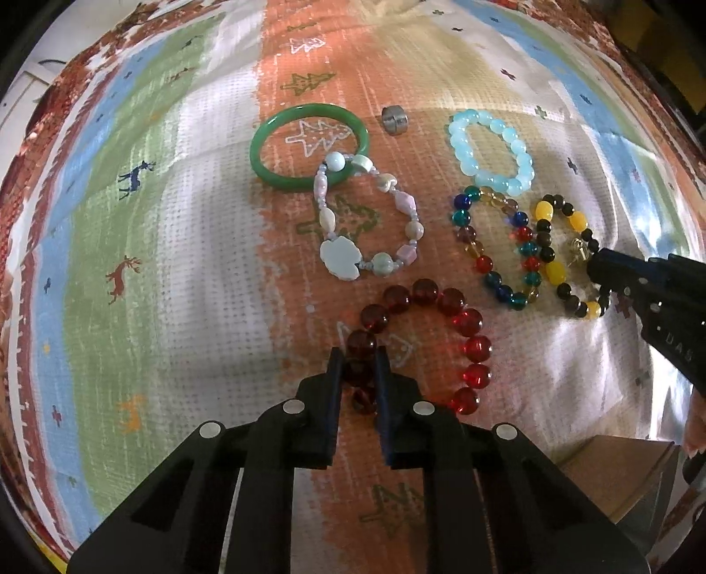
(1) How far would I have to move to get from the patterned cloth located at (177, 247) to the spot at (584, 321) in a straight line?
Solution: Around 246 millimeters.
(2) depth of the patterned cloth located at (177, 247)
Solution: Its depth is about 127 millimeters.
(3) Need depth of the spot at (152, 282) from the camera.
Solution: It's roughly 122 millimeters from the lens.
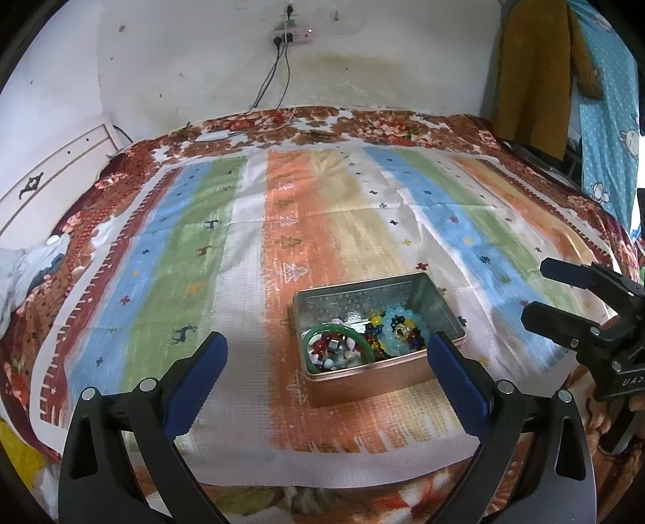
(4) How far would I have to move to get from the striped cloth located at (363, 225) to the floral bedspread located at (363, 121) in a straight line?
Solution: Around 756 millimeters.
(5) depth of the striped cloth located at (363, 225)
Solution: Its depth is about 430 millimeters.
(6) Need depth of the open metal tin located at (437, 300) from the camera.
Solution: It's roughly 228 millimeters from the lens.
